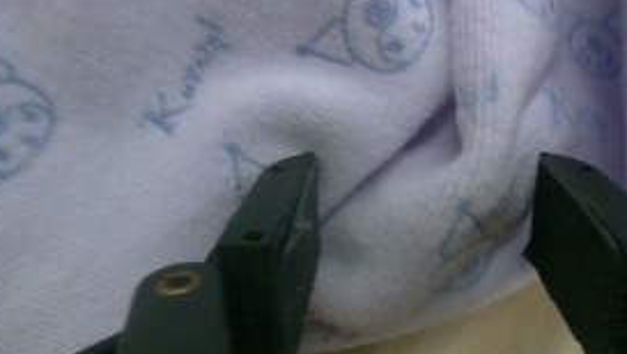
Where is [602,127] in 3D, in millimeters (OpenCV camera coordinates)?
(90, -15, 144)

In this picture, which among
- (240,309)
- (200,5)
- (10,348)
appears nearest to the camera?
(240,309)

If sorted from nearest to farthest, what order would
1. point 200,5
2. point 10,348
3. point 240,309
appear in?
point 240,309, point 10,348, point 200,5

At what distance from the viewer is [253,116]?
0.11 meters

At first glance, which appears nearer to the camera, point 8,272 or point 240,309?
point 240,309

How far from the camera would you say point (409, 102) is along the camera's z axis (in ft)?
0.36

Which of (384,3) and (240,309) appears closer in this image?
(240,309)

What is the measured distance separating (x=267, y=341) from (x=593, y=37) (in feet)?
0.47

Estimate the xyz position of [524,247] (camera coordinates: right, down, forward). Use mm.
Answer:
(47, 16, 105)

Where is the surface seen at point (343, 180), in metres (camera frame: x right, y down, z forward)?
(0.007, 0.001, 0.106)

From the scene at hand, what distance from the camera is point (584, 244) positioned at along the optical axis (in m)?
0.08

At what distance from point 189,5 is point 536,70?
83mm

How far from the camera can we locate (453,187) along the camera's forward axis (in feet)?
0.33

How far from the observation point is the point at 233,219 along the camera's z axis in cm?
8.1

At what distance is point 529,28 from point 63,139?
106 mm

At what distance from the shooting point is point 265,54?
11.7 cm

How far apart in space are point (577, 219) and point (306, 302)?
0.05 meters

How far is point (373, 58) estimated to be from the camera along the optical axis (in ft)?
0.37

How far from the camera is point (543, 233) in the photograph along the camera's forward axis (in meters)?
0.09

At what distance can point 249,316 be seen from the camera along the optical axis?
0.07m

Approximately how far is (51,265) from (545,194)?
0.10 meters

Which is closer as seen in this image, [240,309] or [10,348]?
[240,309]

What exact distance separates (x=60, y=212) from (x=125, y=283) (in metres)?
0.02
